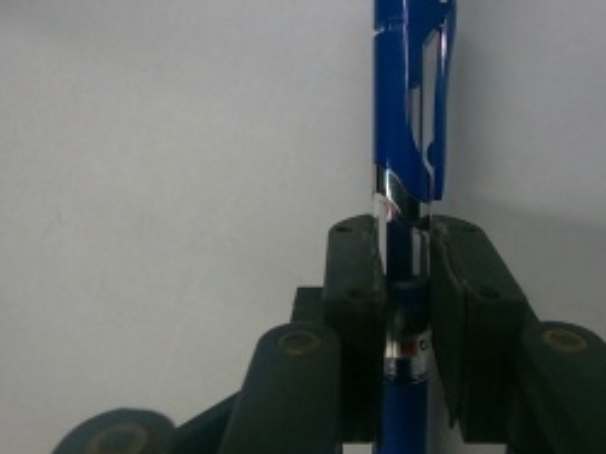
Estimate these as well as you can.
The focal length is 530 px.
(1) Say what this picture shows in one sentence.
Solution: The picture shows a blue pen between the dark jaws of a gripper, against a plain light grey surface.
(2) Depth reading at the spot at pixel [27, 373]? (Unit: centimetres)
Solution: The range from the camera to the spot at pixel [27, 373] is 18.1 centimeters.
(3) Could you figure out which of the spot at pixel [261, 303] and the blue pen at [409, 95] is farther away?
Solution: Given the spot at pixel [261, 303] and the blue pen at [409, 95], the farther one from the lens is the spot at pixel [261, 303].
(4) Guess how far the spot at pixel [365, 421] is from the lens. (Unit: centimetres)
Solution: The range from the camera to the spot at pixel [365, 421] is 7.3 centimeters.
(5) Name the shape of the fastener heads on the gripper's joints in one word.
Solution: Round
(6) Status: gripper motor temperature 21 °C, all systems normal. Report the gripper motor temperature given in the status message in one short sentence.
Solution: The gripper motor temperature is 21 °C.
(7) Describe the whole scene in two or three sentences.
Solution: A dark two-fingered gripper reaches in from the bottom of the view and has a blue pen with a clear section between its jaws. The pen is upright in the frame, with its clip toward the top. The background is a plain, pale grey surface with soft shadows.
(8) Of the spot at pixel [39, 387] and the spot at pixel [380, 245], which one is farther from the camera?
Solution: Measured from the camera, the farther of the spot at pixel [380, 245] and the spot at pixel [39, 387] is the spot at pixel [39, 387].
